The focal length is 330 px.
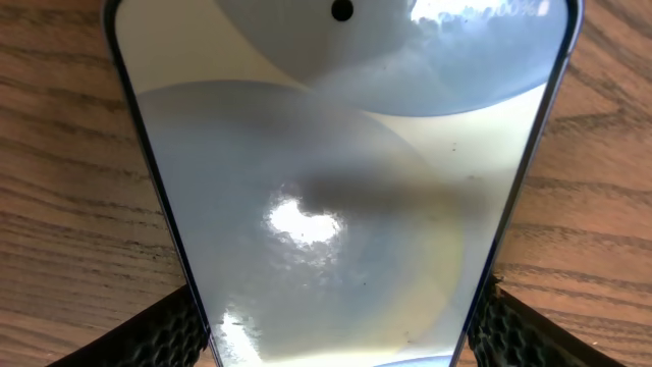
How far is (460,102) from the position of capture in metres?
0.064

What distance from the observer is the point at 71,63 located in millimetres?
62

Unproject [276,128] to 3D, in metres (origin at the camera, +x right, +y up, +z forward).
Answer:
(-0.010, 0.011, 0.067)

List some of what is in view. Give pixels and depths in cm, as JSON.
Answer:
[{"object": "phone", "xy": [336, 205], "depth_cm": 7.7}]

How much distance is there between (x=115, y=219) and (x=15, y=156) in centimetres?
2.4

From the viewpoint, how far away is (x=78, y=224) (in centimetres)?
8.2

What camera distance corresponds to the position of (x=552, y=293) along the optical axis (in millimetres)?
101

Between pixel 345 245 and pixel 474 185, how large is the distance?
1.31 inches

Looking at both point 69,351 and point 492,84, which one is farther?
point 69,351

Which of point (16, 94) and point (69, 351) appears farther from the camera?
point (69, 351)

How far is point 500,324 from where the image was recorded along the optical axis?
7.8 cm

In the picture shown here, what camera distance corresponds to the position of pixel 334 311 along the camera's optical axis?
9.4 centimetres

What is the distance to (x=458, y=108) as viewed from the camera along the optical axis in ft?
0.213

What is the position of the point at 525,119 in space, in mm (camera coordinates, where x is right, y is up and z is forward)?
(40, 13, 67)

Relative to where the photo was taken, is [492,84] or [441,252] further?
[441,252]

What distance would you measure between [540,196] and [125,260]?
0.109m

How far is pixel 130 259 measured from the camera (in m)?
0.089

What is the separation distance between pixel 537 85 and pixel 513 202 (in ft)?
0.092
